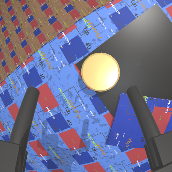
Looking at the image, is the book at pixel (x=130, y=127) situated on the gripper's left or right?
right
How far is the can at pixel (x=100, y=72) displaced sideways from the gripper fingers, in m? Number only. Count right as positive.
0.046
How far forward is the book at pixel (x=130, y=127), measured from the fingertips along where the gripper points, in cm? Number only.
4.4
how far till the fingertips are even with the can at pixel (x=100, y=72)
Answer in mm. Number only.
119
